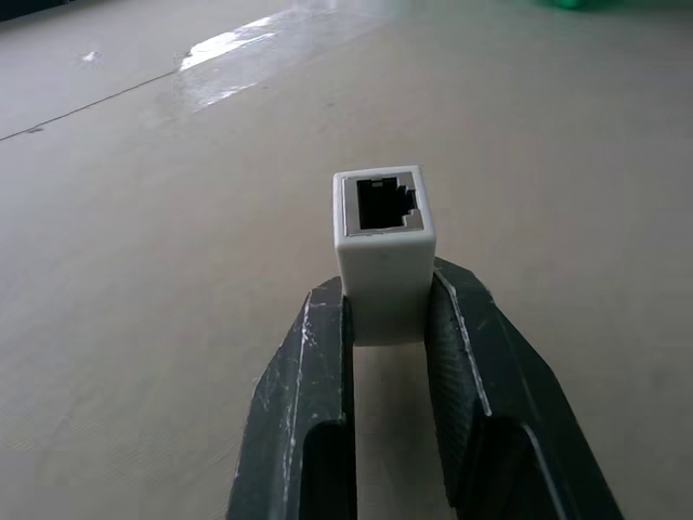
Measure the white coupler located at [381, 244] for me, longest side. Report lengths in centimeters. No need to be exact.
Roughly 4 centimeters at its longest.

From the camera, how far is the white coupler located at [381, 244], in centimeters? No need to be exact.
Its depth is about 8 centimeters.

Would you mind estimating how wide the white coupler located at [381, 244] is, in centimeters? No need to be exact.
Roughly 2 centimeters.

